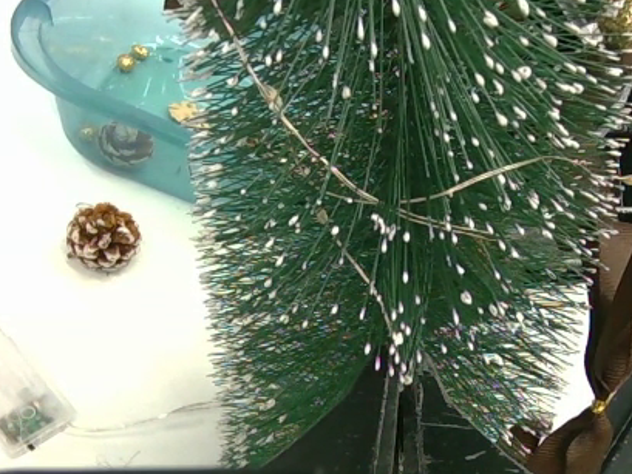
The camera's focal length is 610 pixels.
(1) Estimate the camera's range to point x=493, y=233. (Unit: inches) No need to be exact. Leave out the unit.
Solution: 5
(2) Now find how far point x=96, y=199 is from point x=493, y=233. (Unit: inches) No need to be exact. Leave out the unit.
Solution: 15
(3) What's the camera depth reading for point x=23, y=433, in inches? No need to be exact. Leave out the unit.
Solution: 13
